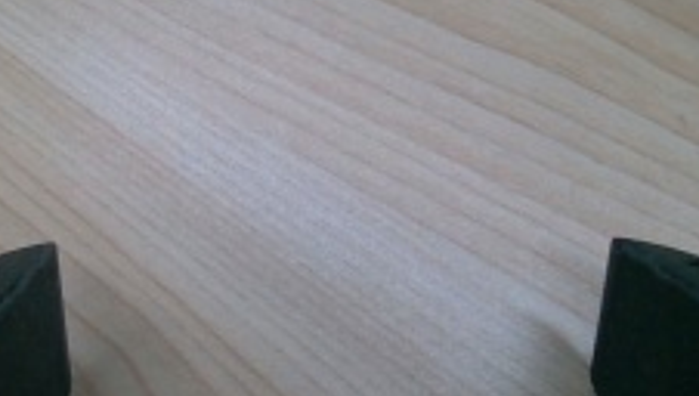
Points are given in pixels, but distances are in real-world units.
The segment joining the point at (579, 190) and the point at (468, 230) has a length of 1in.
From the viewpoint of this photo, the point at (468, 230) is 5in away.
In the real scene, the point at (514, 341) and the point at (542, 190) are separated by 1in, point to point.
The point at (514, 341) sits 4in from the camera.
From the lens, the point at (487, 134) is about 5in away.
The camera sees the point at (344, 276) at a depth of 4in.
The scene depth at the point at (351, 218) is 5in.
